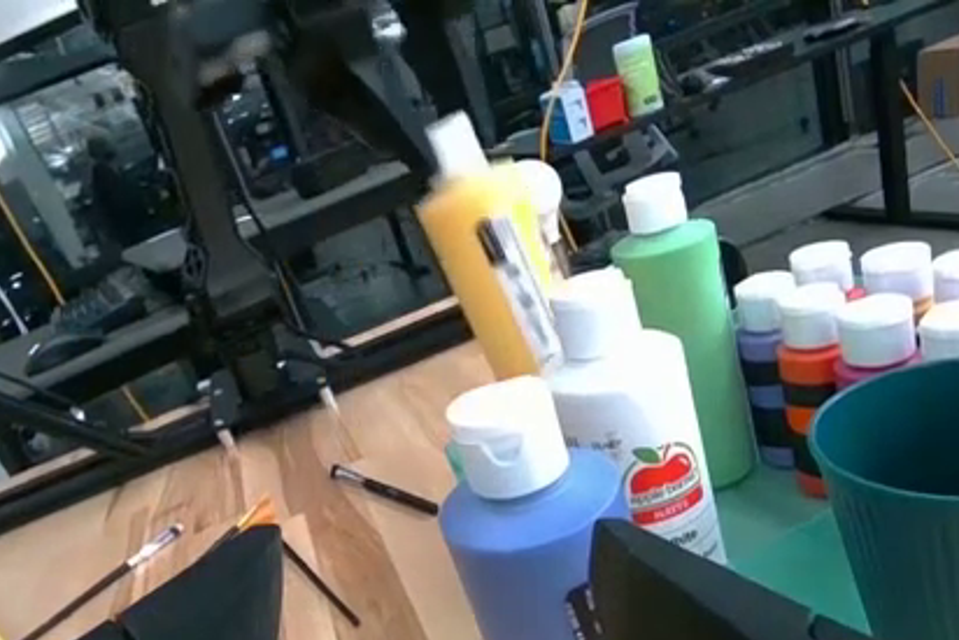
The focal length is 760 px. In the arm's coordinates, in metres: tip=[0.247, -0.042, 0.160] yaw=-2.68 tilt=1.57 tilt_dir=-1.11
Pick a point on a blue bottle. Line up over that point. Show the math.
Blue bottle: at (536, 492)
Going straight down, the gripper lands: below the image
Gap right in the image: about 0.018 m
Gap up in the image: about 0.078 m
Image right, in the arm's axes = (cos(yaw), sin(yaw)) = (cos(-2.68), sin(-2.68)) = (-0.895, -0.445)
Image up, in the arm's axes = (-sin(yaw), cos(yaw)) = (0.445, -0.895)
Move = gap right * image right + gap up * image up = 0.018 * (-0.895, -0.445) + 0.078 * (0.445, -0.895) = (0.019, -0.078) m
Target = tip + move = (0.247, -0.042) + (0.019, -0.078) = (0.266, -0.120) m
Distance to move = sqrt(0.019^2 + (-0.078)^2) = 0.080 m
Already lined up (within 0.02 m)? 0.080 >= 0.02, so no
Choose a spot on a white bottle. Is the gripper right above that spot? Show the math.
White bottle: at (620, 382)
Going straight down, the gripper lands: below the image
Gap right in the image: about 0.056 m
Gap up in the image: about 0.135 m
Image right, in the arm's axes = (cos(yaw), sin(yaw)) = (cos(-2.68), sin(-2.68)) = (-0.895, -0.445)
Image up, in the arm's axes = (-sin(yaw), cos(yaw)) = (0.445, -0.895)
Move = gap right * image right + gap up * image up = 0.056 * (-0.895, -0.445) + 0.135 * (0.445, -0.895) = (0.010, -0.146) m
Target = tip + move = (0.247, -0.042) + (0.010, -0.146) = (0.257, -0.188) m
Distance to move = sqrt(0.010^2 + (-0.146)^2) = 0.146 m
Lined up (within 0.02 m)? 0.146 >= 0.02, so no
